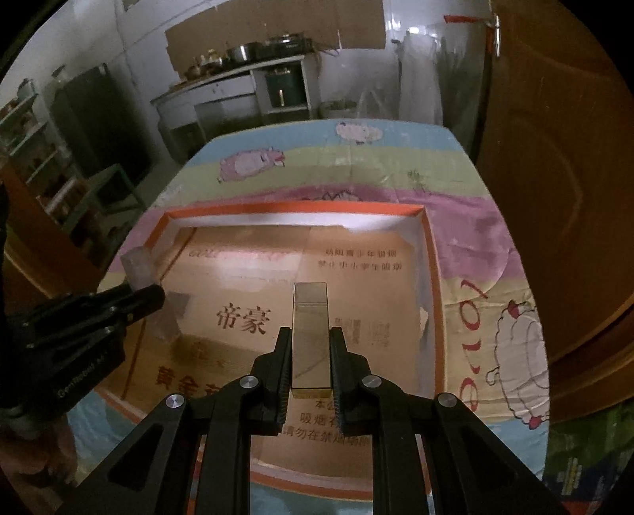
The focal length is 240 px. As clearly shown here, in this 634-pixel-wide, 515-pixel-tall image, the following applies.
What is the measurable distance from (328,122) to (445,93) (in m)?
1.177

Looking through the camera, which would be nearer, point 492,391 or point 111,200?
point 492,391

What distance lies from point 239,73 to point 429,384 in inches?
67.21

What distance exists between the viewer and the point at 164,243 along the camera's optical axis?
264mm

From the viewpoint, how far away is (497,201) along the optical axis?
640 millimetres

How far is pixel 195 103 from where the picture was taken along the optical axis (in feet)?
4.147

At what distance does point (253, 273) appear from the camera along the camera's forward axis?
0.223 meters

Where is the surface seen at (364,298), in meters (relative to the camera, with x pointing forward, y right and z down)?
(0.190, 0.041, 0.022)

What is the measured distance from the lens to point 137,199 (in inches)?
50.33

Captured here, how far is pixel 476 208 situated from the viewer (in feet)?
0.792

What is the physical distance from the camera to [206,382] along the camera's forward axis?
169mm

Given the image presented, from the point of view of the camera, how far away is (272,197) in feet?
0.960

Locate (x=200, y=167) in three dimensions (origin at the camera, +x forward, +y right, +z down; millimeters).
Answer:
(401, -213, -198)

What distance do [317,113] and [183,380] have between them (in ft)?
5.647

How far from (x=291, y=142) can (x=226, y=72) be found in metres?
1.299

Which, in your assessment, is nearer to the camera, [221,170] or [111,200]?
[221,170]

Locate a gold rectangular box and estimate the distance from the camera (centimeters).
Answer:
(310, 329), 11.2 centimeters

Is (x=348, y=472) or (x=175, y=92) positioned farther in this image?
(x=175, y=92)

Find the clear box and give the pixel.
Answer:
(138, 265)
